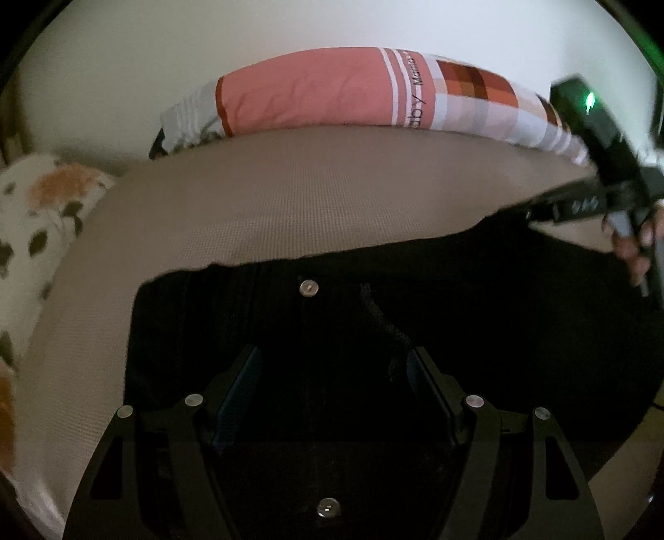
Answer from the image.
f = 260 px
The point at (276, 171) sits 29 cm from the camera.
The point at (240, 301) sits 13 cm from the camera.
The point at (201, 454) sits 5 cm from the camera.
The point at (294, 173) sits 28 cm from the camera.
